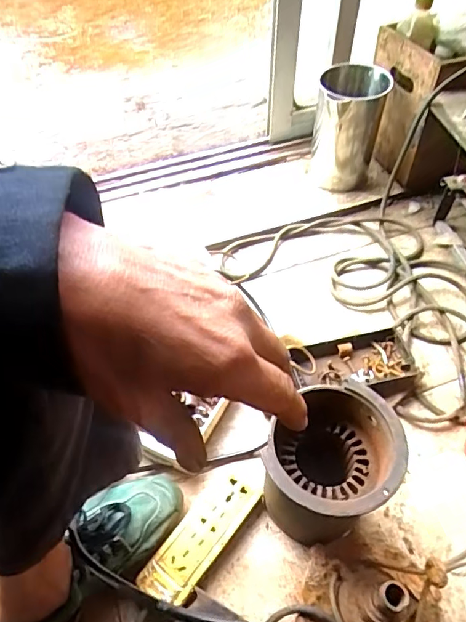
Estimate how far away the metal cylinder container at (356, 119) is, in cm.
93.9
